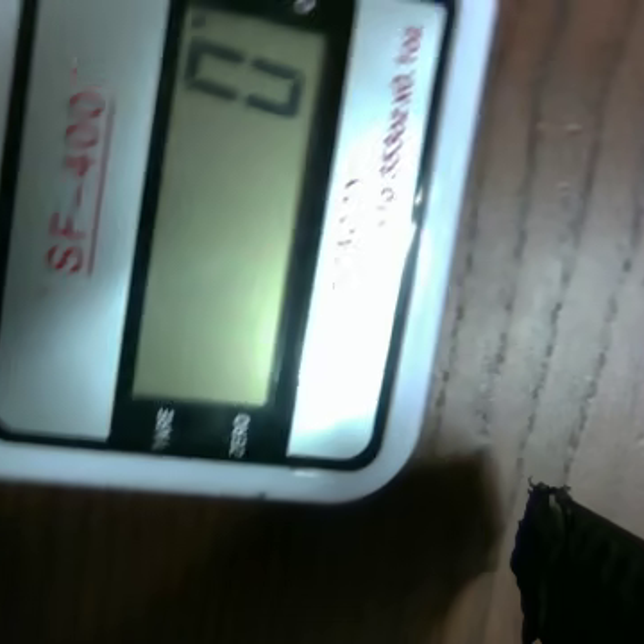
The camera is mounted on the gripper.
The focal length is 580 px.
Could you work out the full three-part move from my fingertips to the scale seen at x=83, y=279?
Left by 2.1 cm, up by 4.4 cm, back by 0.0 cm
